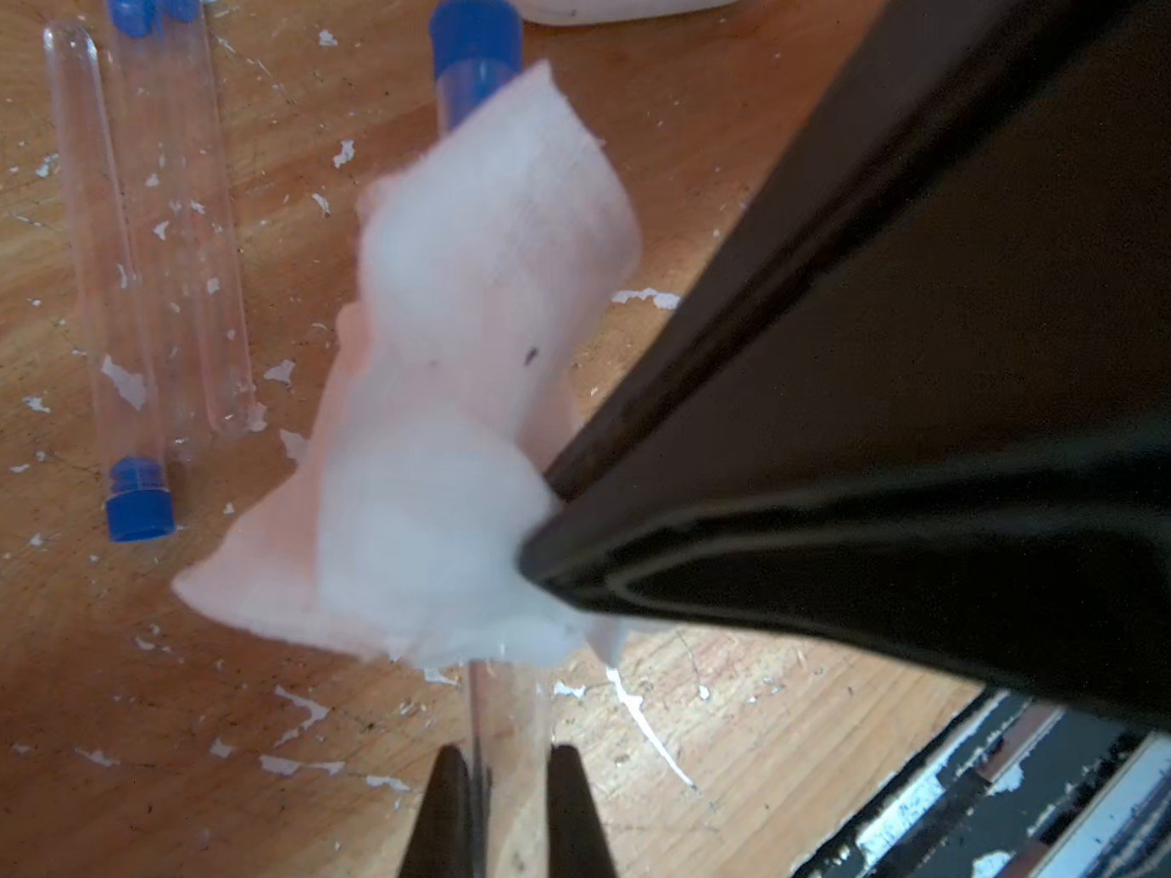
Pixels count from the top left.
1. Which way should the wrist camera pan, left or right, to push the test tube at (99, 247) out of the image soonest?
right
2. Is it false that the blue cap at (139, 497) sits left of the photo's centre?
no
3. Which has less clearance from the photo's top edge, the blue cap at (139, 497) or the test tube?
the test tube
4. If the robot must leave behind whichever item appears nearer the top of the photo, which of the test tube or the blue cap at (139, 497) does it take?
the blue cap
